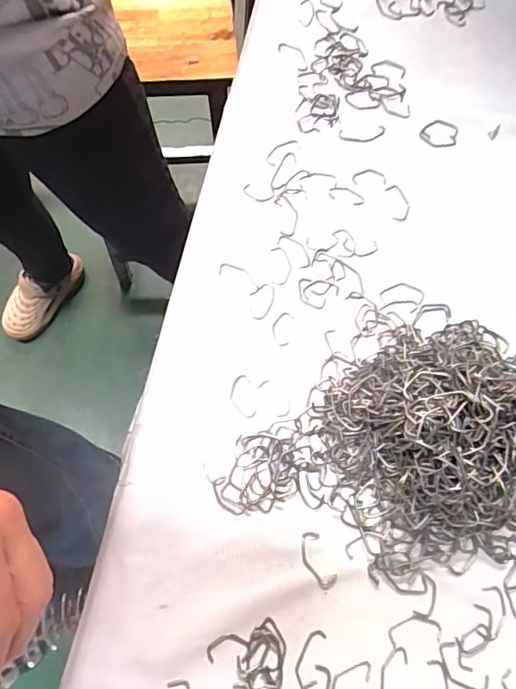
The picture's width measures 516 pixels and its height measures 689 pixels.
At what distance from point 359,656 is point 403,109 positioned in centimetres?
50.0

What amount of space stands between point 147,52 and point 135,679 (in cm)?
77.6

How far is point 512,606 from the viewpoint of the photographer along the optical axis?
38.1 centimetres

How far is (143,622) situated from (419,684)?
0.199 meters

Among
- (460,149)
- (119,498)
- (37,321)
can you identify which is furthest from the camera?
(37,321)

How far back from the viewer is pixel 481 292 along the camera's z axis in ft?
1.511

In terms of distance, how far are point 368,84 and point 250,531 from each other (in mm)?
456

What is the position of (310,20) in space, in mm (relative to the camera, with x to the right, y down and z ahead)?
(58, -356, 567)

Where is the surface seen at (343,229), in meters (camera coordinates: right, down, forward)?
(0.080, -0.107, 0.480)

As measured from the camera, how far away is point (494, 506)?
0.376m

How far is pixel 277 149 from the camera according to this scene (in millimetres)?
505

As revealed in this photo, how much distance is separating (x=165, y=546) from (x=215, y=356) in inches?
6.02

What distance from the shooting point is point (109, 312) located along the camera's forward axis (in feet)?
4.214

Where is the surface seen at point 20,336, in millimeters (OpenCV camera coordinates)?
(-567, -18, 1232)

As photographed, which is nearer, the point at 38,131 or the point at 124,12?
the point at 38,131

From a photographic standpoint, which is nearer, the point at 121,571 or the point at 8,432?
the point at 121,571

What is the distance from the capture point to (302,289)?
46.0 centimetres

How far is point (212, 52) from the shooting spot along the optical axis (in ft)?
2.493

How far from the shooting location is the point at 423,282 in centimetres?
46.4

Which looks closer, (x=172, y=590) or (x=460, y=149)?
(x=172, y=590)

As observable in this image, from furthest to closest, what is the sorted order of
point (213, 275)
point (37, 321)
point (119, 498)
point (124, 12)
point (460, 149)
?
1. point (37, 321)
2. point (124, 12)
3. point (460, 149)
4. point (213, 275)
5. point (119, 498)

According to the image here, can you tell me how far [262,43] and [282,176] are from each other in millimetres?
171

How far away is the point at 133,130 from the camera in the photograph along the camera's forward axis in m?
0.666
